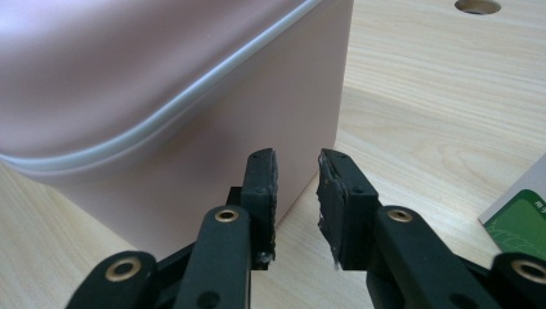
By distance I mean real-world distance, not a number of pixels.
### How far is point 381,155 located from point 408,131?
Roughly 3.5 centimetres.

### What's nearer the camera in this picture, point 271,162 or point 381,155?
That's point 271,162.

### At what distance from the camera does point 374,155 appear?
Its depth is about 21.3 centimetres.

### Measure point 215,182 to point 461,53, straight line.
I'd say 30.9 centimetres.

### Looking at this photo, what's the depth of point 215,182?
It's roughly 8.9 centimetres from the lens.

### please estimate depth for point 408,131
Roughly 22.4 centimetres from the viewpoint.

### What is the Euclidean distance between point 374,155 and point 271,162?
Roughly 14.6 centimetres.

